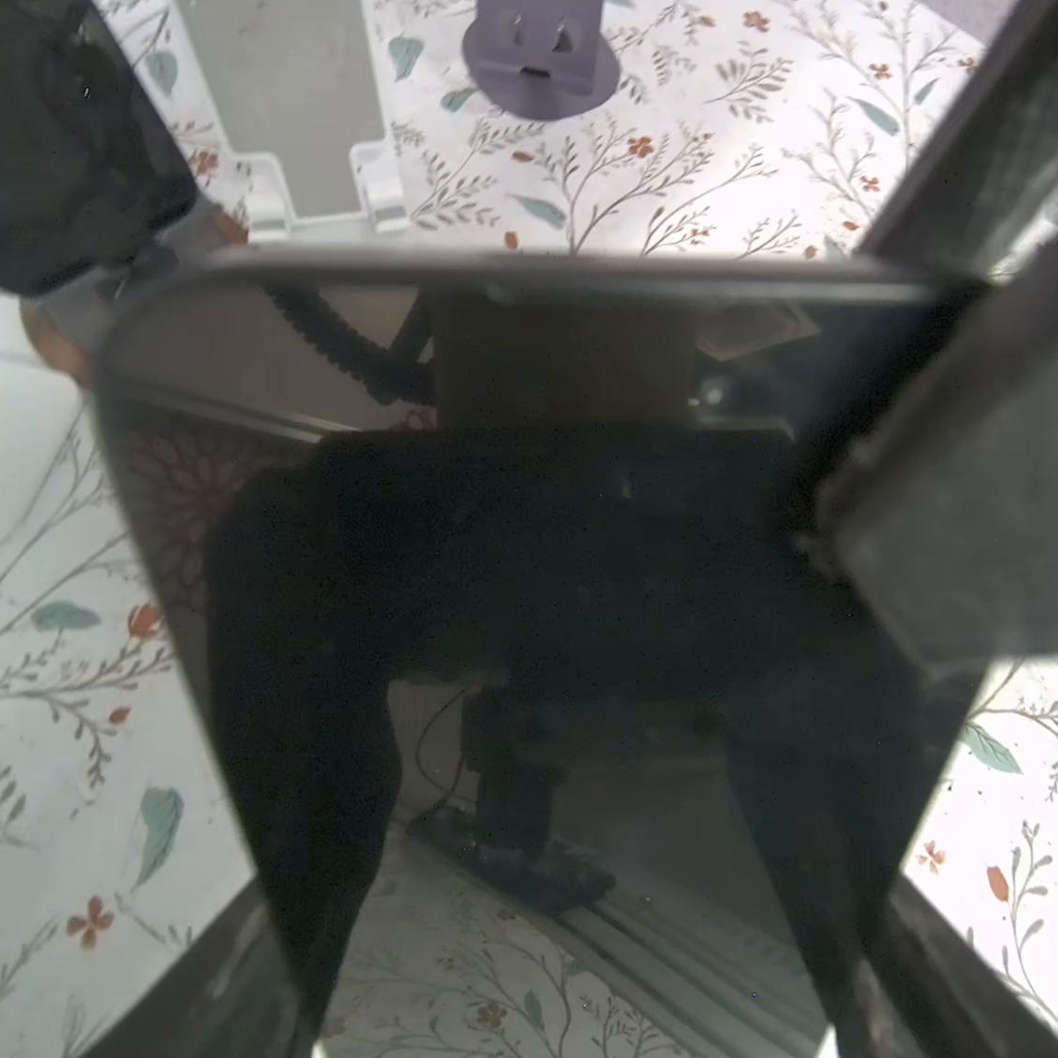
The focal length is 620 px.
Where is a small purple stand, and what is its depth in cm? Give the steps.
Location: (539, 55)
Endpoints: (465, 34), (600, 34)
Size in the image = 600 - 465 = 135 px
True size ≈ 6.4 cm
Distance from the camera = focal length * true size / size in the image = 620 * 6.4 / 135 = 29.4 cm
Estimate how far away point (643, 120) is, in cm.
33.8
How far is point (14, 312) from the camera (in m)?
0.260
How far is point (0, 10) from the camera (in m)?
0.169
